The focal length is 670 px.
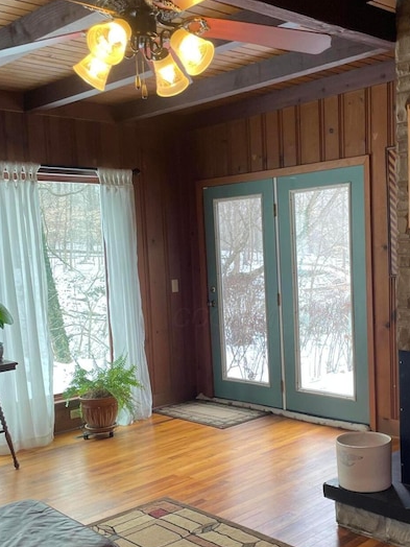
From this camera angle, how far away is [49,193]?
558cm

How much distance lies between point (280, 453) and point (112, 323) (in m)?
1.96

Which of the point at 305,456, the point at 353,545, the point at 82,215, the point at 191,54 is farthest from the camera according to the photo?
the point at 82,215

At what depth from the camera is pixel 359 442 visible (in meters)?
3.40

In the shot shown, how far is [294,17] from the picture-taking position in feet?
9.83

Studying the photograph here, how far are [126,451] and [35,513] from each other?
2.27 meters

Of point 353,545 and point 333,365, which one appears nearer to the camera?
point 353,545

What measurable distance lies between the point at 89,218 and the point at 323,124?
2.09 m

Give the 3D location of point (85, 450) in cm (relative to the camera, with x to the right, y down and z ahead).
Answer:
(-90, 133, 504)

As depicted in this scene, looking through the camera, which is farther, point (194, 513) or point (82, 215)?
point (82, 215)

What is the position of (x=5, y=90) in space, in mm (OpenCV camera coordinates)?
(-1470, -1348, 5172)

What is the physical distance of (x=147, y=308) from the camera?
614 centimetres

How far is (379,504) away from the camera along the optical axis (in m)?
3.09

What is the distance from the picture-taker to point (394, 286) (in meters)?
4.77

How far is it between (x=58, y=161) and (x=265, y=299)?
204 centimetres

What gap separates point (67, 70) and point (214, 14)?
1.38 m

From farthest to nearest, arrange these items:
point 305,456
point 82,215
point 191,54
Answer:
point 82,215 > point 305,456 > point 191,54

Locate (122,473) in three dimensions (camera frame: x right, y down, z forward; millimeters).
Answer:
(-545, 1322, 4410)

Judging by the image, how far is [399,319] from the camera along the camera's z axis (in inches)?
129

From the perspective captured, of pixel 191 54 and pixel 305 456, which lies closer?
pixel 191 54

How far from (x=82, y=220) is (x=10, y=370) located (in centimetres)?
155

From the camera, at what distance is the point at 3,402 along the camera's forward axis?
5071mm

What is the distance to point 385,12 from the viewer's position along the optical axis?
3.34 metres
